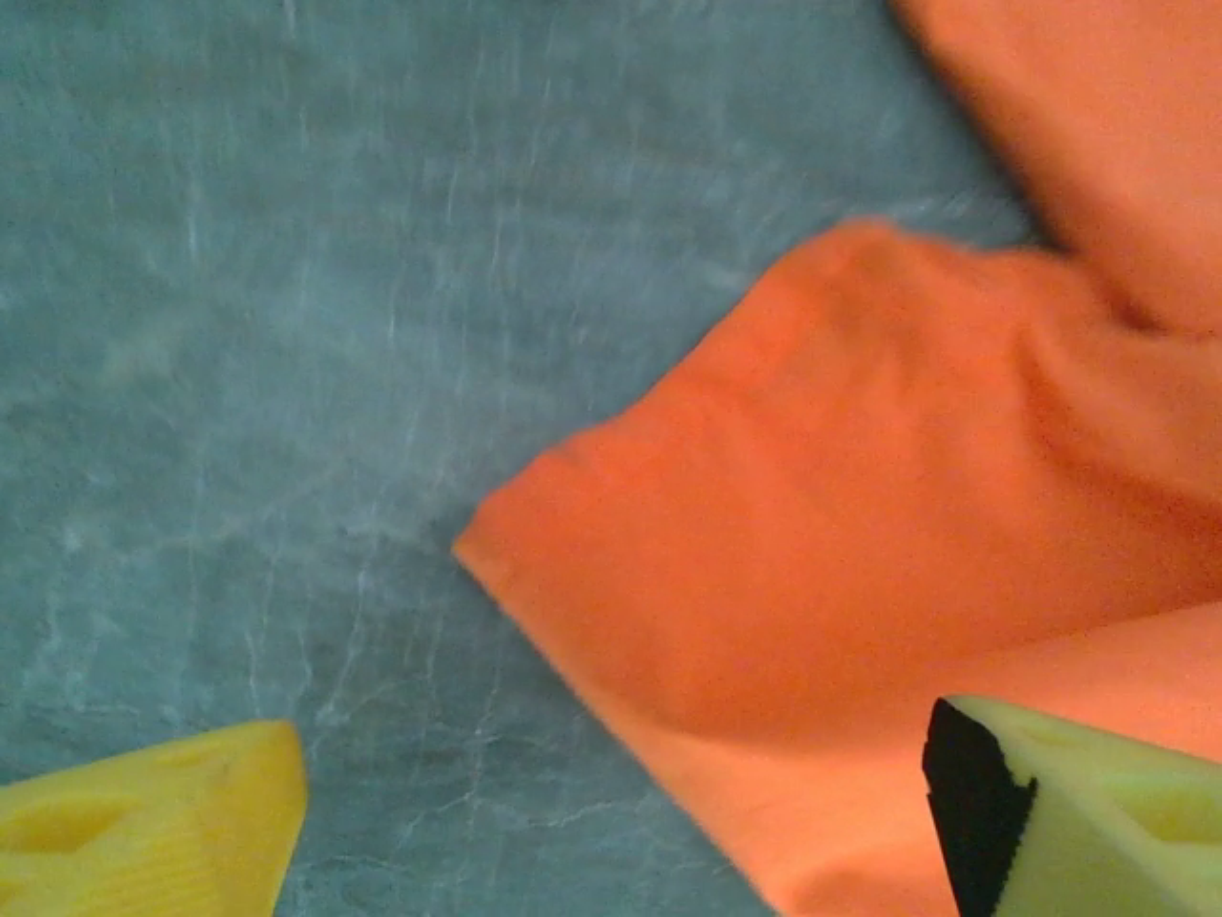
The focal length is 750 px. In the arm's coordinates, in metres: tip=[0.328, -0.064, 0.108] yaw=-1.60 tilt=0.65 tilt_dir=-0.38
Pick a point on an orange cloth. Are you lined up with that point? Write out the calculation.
Orange cloth: at (927, 476)
Where the gripper would land if lowered straight down: (519, 660)
Error right in the image ≈ 0.105 m
Error up in the image ≈ 0.045 m
Image right, in the arm's axes = (cos(yaw), sin(yaw)) = (cos(-1.60), sin(-1.60)) = (-0.029, -1.000)
Image up, in the arm's axes = (-sin(yaw), cos(yaw)) = (1.000, -0.029)
Move = error right × image right + error up × image up = 0.105 × (-0.029, -1.000) + 0.045 × (1.000, -0.029) = (0.042, -0.106) m
Goal = tip + move = (0.328, -0.064) + (0.042, -0.106) = (0.370, -0.170) m
Length of the move = √(0.042² + (-0.106)²) = 0.114 m
Lined up (within 0.02 m)? 0.114 ≥ 0.02, so no
